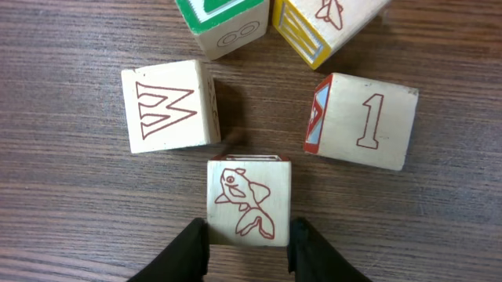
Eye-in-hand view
Q1. In the end effector's frame, what displacement reaches the cream cube near x=169, y=96?
A1. Approximately 2.7 cm to the left, 4.7 cm up and 1.6 cm forward.

